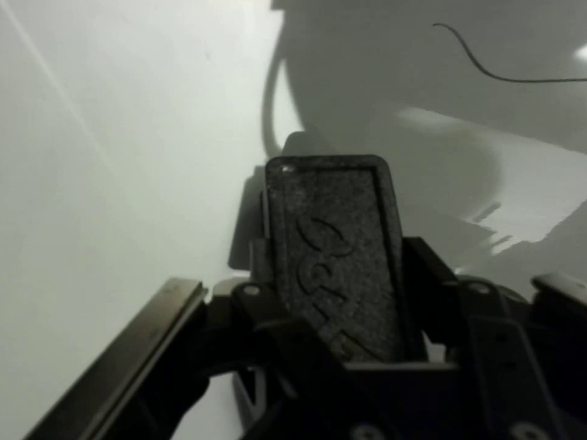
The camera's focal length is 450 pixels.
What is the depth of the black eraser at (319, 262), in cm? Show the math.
Physical span: about 4.4 cm
Endpoints: (274, 271), (401, 247)
Apparent span = sqrt((401 - 274)^2 + (271 - 247)^2) = 129 px
Distance = focal length * physical span / apparent span = 450 * 4.4 / 129 = 15.3 cm
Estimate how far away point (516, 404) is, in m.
0.075
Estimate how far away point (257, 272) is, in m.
0.143
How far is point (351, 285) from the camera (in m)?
0.146
